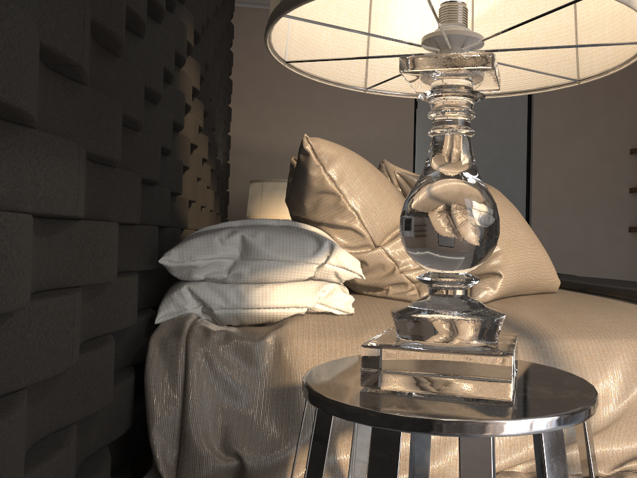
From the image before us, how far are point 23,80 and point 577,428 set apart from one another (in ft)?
2.48

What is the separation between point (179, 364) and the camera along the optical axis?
48.0 inches

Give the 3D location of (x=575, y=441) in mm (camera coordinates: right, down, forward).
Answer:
(551, 435, 1255)

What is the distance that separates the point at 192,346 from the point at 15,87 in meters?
0.72

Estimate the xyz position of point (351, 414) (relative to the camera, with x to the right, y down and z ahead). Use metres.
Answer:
(0.03, 0.18, 0.63)

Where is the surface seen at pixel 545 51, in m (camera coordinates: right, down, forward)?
(0.34, -0.29, 0.88)

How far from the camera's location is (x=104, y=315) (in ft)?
3.62

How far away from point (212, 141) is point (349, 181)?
1.68 metres

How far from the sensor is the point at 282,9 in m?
0.63

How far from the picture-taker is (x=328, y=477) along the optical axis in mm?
1182

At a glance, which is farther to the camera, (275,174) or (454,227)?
(275,174)

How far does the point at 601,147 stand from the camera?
4.79 meters

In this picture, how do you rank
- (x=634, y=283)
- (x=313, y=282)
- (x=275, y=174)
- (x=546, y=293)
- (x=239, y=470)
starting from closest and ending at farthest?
1. (x=239, y=470)
2. (x=313, y=282)
3. (x=546, y=293)
4. (x=634, y=283)
5. (x=275, y=174)

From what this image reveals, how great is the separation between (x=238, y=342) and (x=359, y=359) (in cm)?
45

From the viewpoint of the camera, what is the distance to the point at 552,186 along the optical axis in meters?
4.76

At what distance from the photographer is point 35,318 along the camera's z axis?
0.74m

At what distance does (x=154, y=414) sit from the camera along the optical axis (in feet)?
3.84

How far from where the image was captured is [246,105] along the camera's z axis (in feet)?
15.0

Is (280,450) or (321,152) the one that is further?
(321,152)

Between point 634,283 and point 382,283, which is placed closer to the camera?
point 382,283

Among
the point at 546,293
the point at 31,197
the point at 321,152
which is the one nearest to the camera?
the point at 31,197

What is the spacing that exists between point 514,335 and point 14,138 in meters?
0.64

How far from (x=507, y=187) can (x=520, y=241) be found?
10.7 feet
